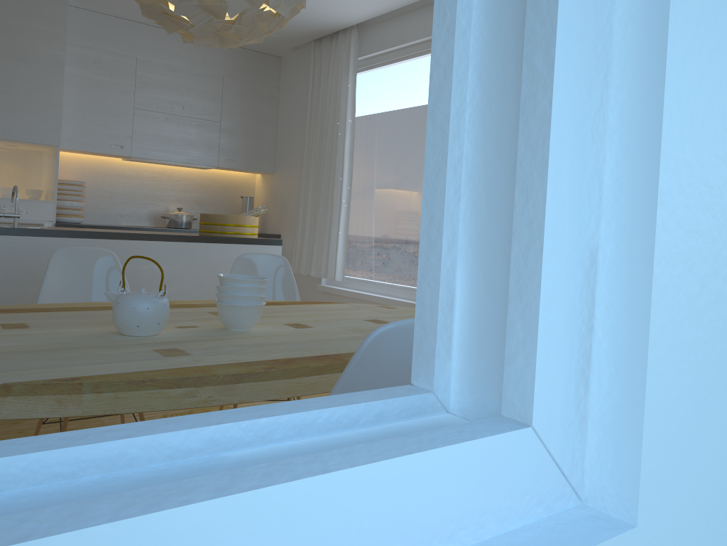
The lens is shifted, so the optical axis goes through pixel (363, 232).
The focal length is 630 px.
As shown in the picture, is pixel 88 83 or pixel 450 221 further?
pixel 88 83

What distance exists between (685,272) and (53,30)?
17.9 feet

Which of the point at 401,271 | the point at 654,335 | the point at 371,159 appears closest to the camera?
the point at 654,335

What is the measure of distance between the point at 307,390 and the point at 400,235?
344cm

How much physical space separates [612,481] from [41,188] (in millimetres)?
5826

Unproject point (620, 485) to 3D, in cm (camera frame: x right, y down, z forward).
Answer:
(8, 8, 19)

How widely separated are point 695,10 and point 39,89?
17.5 ft

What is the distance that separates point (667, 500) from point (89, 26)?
5764mm

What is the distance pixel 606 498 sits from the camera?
19cm

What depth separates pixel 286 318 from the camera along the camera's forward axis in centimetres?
216

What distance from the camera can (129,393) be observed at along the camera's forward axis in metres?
1.23

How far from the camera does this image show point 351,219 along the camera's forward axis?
5346mm

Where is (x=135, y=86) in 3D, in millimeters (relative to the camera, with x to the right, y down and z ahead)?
(-1961, -1260, 5397)

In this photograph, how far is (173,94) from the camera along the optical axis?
560 cm

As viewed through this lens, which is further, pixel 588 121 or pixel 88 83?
pixel 88 83

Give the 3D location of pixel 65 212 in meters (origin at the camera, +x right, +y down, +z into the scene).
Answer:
(-2.47, -0.17, 5.20)

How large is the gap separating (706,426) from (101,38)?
5.75 meters

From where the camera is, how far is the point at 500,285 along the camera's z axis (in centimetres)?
20

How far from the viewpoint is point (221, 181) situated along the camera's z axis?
20.8ft

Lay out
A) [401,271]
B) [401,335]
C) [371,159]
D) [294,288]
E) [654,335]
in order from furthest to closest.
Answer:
[371,159] → [401,271] → [294,288] → [401,335] → [654,335]

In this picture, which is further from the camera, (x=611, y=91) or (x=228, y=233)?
(x=228, y=233)

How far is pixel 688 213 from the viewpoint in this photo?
194 millimetres

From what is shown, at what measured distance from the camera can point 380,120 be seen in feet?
16.7
